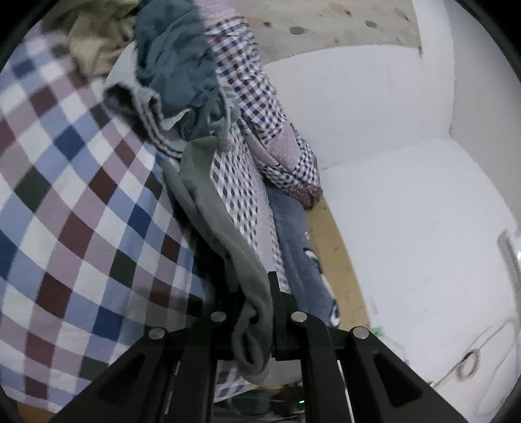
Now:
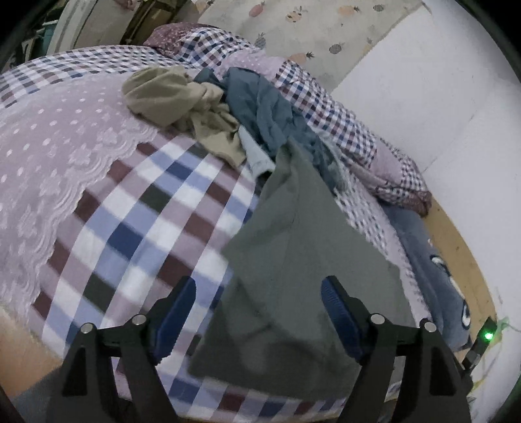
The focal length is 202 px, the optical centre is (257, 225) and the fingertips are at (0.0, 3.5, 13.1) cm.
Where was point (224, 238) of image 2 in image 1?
[19, 157]
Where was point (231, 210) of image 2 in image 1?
[47, 123]
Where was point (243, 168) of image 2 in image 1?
[98, 80]
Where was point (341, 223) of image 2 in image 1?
[196, 180]
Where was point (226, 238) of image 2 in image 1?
[22, 157]
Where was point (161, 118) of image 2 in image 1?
out of view
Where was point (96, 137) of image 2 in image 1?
out of view
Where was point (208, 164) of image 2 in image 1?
[59, 66]
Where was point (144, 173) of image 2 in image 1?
out of view
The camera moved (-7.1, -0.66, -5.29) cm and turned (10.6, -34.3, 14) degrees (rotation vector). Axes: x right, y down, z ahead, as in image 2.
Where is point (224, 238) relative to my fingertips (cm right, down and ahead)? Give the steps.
Match in image 1: (19, 157)
Lens distortion: too large to triangulate
Depth ≈ 18.3 cm
Right of the camera = (x - centre x) × depth / focal length = (224 - 257) × 18.3 / 202 = -3.0 cm
Down from the camera = (y - centre y) × depth / focal length = (238 - 225) × 18.3 / 202 = 1.2 cm
Offset = (right, down, depth) - fingertips = (-3.0, 1.2, 18.3) - (0.0, 3.5, 13.1) = (-3.0, -2.3, 5.2) cm
If I closed now, would that point be between the fingertips? no
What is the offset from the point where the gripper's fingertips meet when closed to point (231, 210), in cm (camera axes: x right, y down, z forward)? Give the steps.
Match in image 1: (47, 123)
Lens distortion: too large to triangulate
Depth ≈ 20.6 cm
Right of the camera = (x - centre x) × depth / focal length = (231 - 257) × 20.6 / 202 = -2.7 cm
Down from the camera = (y - centre y) × depth / focal length = (210 - 225) × 20.6 / 202 = -1.5 cm
Offset = (right, down, depth) - fingertips = (-2.7, -1.5, 20.6) - (0.0, 3.5, 13.1) = (-2.7, -5.0, 7.5) cm
If I closed now, would that point be between the fingertips? no
